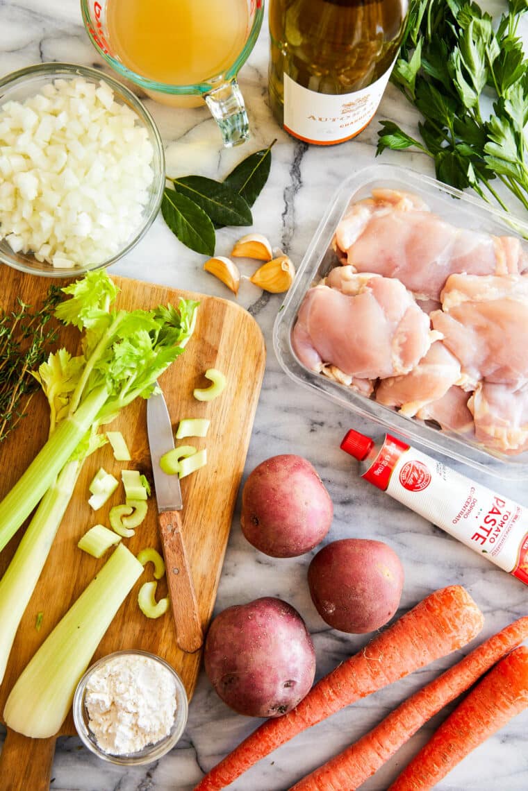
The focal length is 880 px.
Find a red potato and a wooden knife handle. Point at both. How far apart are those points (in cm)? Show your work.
Red potato: at (260, 656), depth: about 61.4 cm
Wooden knife handle: at (180, 583), depth: about 64.2 cm
Difference across the image: about 7.4 cm
Depth difference = 64.2 - 61.4 = 2.8 cm
Distance = sqrt(difference across the image^2 + depth difference^2) = sqrt(7.4^2 + 2.8^2) = 7.9 cm
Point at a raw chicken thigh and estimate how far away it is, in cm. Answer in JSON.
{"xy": [360, 327], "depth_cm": 62.5}
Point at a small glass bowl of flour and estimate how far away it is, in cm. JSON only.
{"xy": [130, 707], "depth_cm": 60.3}
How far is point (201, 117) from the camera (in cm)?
68.3
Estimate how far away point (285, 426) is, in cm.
68.4
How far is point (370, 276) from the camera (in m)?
0.64
